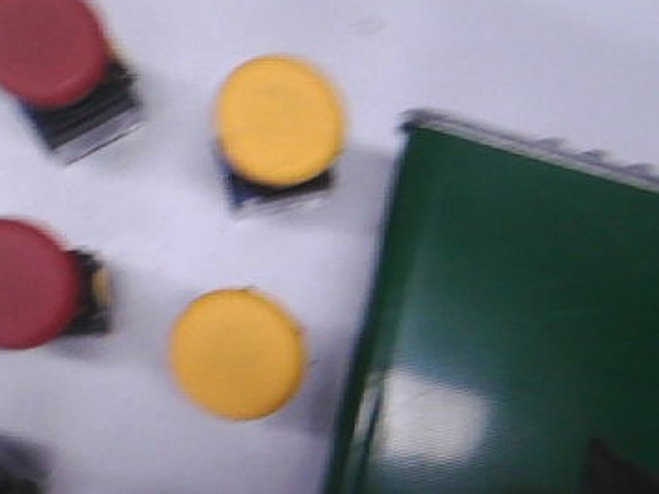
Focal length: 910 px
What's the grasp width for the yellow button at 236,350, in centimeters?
Looks like 4 centimeters.
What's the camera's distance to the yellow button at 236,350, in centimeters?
Looks like 26 centimeters.
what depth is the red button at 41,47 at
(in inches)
10 inches, roughly.
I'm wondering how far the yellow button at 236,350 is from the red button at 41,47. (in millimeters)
102 millimeters or so.
